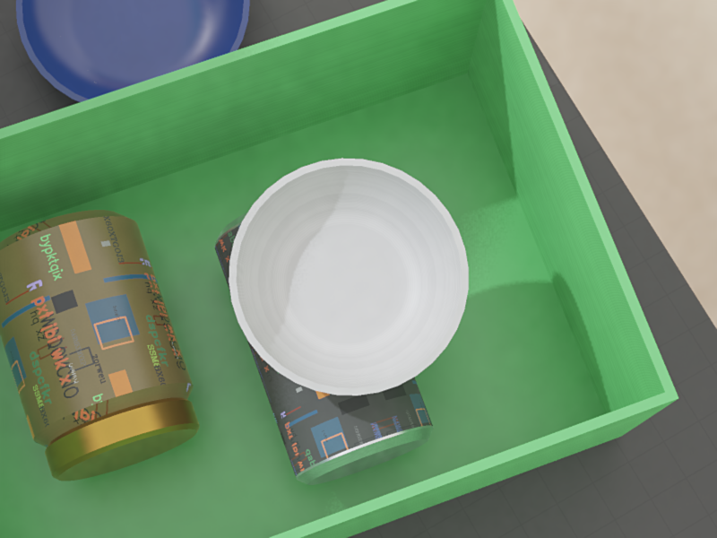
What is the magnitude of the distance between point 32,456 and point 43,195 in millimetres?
123

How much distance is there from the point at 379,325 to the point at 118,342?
0.371 ft

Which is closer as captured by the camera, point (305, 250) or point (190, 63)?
point (305, 250)

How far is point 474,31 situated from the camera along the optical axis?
2.320 feet

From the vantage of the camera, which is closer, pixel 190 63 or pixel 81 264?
pixel 81 264

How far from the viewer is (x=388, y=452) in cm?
67.1

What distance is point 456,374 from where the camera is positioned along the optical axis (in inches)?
28.56

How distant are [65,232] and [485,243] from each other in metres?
0.206

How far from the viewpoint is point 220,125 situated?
2.316 feet

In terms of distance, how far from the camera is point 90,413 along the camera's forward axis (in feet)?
2.119

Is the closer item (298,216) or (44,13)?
(298,216)

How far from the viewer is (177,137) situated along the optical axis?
700mm

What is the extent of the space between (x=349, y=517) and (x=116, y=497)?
16.0 cm

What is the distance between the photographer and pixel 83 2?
765mm

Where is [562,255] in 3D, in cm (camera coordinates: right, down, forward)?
(9.4, -0.6, 69.7)

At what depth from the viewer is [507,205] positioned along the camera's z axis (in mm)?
746

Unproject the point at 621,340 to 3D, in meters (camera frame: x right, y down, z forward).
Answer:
(0.112, 0.030, 0.646)
